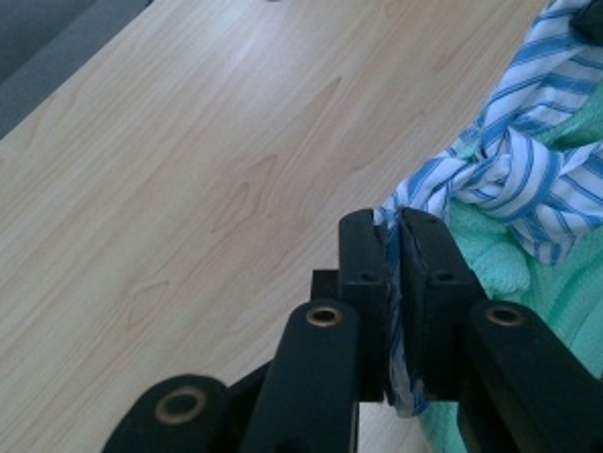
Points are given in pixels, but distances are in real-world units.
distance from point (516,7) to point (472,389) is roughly 30.4 centimetres
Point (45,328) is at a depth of 25.9 centimetres.
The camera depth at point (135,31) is 35.1 centimetres.
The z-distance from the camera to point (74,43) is 115.6 centimetres.
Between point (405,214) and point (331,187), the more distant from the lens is point (331,187).
